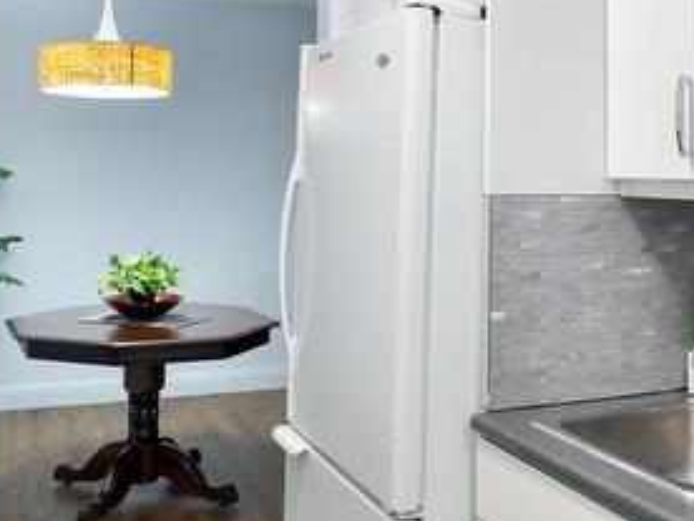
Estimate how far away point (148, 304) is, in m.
4.082
